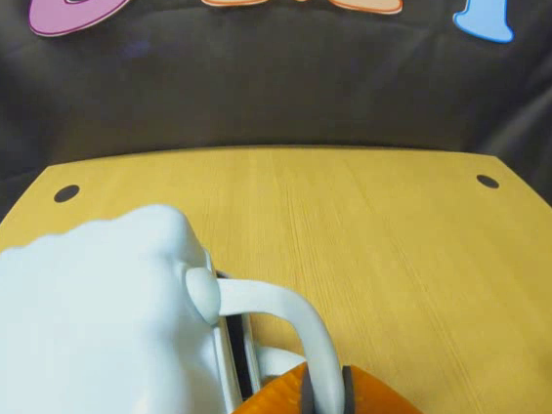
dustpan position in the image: dustpan not visible
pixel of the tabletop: [413, 276]
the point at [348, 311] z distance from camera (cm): 30.5
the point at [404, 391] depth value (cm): 22.1
